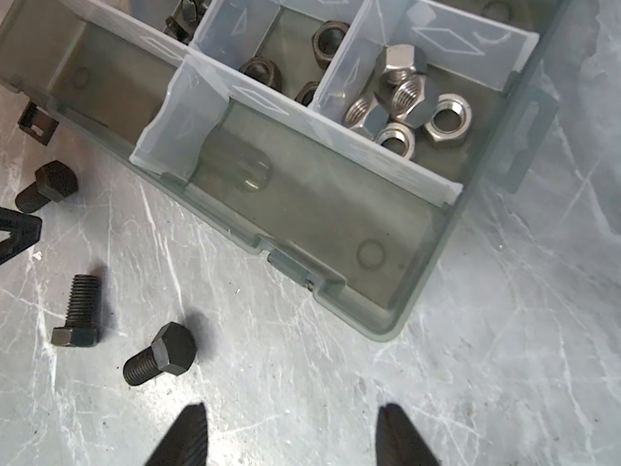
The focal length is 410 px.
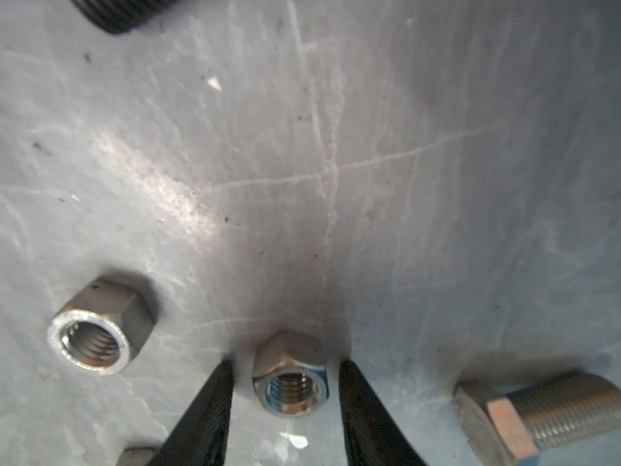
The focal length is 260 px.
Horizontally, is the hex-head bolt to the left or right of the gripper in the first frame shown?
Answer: Left.
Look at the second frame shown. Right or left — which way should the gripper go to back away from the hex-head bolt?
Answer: Left.
